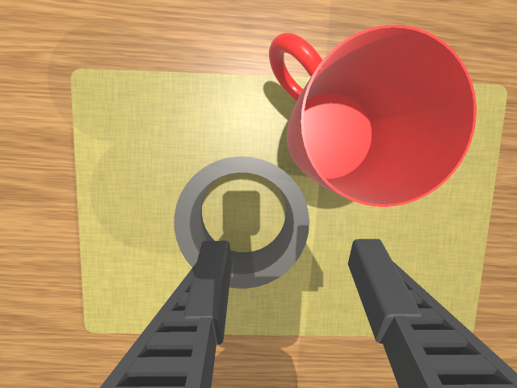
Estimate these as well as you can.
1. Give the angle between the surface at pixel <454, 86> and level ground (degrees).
90
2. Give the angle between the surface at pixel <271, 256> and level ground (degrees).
90
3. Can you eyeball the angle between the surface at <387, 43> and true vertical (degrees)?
1
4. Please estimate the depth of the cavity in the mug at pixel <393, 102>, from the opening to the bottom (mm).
102
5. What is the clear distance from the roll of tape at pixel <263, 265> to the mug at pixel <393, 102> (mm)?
9
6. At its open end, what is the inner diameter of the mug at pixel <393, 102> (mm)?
85
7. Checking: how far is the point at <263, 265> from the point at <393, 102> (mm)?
154
